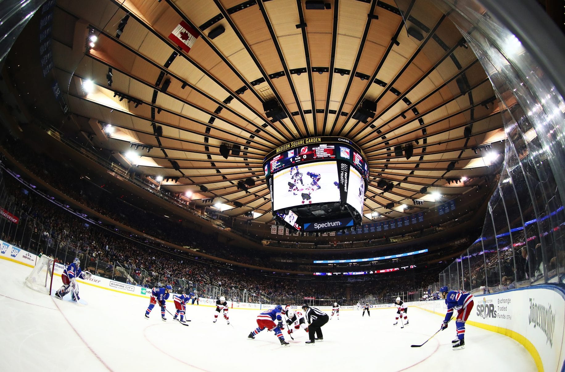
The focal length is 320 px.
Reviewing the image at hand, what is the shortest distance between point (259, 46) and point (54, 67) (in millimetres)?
8696

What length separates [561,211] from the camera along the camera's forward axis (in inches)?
103

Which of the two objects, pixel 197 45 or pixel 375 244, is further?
pixel 375 244

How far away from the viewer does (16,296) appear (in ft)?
23.8

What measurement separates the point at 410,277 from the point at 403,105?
38148mm

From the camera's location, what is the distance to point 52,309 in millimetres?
8477

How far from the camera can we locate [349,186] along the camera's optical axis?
53.8ft

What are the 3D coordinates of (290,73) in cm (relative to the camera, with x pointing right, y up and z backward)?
(34, 464, -1320)

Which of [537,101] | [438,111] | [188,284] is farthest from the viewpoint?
[188,284]

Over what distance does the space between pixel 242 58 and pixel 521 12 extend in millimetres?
11447

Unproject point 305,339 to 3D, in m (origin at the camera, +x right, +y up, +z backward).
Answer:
(0.80, -5.39, -11.20)

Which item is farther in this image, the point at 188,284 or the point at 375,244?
the point at 375,244

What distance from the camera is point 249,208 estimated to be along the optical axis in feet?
106

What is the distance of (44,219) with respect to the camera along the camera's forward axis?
20.3m

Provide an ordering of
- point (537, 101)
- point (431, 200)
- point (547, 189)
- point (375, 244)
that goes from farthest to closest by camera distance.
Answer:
point (375, 244) > point (431, 200) > point (547, 189) > point (537, 101)

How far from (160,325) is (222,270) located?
108 feet

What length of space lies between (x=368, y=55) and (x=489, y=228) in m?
7.43

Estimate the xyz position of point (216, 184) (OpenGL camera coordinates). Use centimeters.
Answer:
(-538, 15, -2589)

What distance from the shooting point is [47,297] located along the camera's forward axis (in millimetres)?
10070

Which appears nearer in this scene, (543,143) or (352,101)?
(543,143)

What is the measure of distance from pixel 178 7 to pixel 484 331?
14.7 meters

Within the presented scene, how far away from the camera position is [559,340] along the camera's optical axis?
3.44 metres

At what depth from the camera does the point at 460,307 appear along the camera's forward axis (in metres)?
8.50
